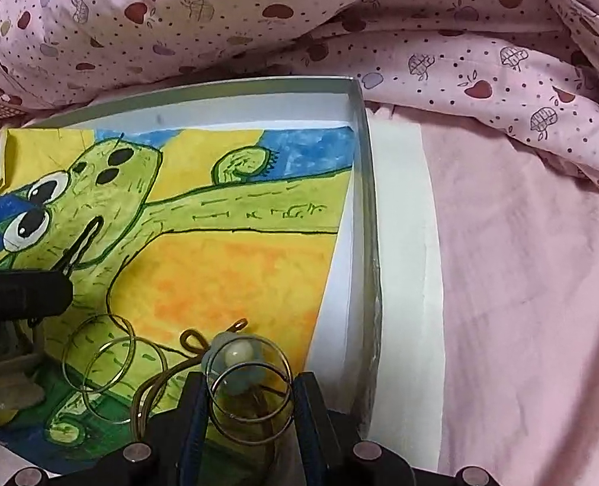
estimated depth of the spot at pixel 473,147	0.227 m
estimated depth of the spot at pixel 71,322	0.166 m
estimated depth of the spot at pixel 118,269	0.186 m
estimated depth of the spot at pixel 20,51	0.237 m
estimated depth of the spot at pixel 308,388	0.103 m
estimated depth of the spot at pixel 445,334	0.147 m
